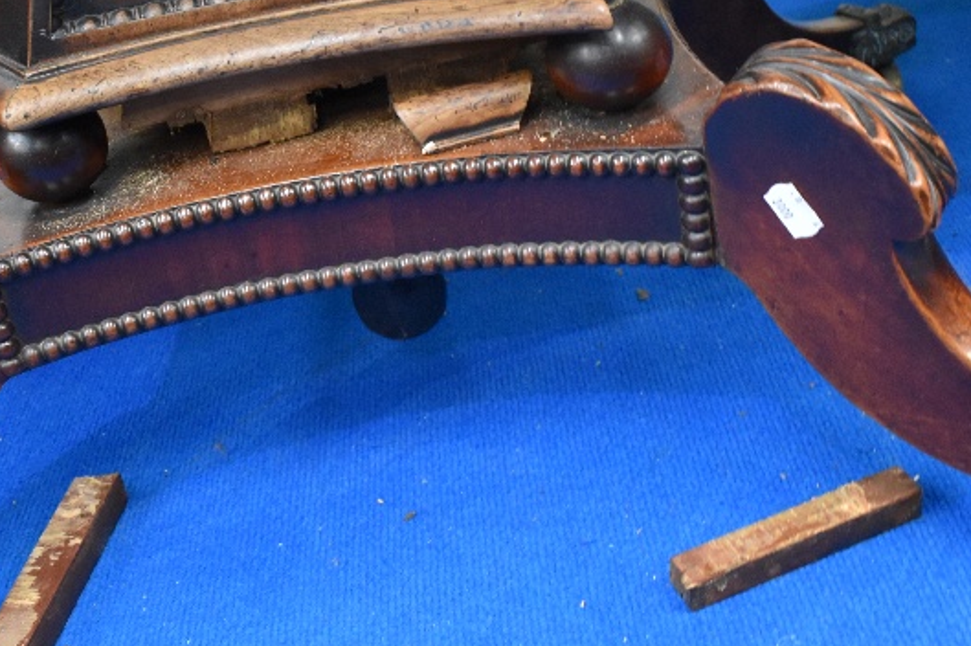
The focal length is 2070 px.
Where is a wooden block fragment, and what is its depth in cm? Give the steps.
Position in the image: (795, 538)
Endpoints: (674, 588), (920, 487)
Span in the image = sqrt((920 - 674)^2 + (588 - 487)^2) = 266 px
Real span ≈ 12.5 cm
Distance = focal length * real span / span in the image = 2070 * 12.5 / 266 = 97.3 cm
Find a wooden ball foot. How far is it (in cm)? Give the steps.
Position in the image: (613, 59)
Endpoints: (553, 85), (670, 35)
Span in the image = sqrt((670 - 553)^2 + (85 - 35)^2) = 127 px
Real span ≈ 5.9 cm
Distance = focal length * real span / span in the image = 2070 * 5.9 / 127 = 96.2 cm
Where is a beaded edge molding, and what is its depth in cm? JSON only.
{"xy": [342, 272], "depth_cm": 99.5}
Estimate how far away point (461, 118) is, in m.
0.982
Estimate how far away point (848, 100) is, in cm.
90.2
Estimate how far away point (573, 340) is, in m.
1.177
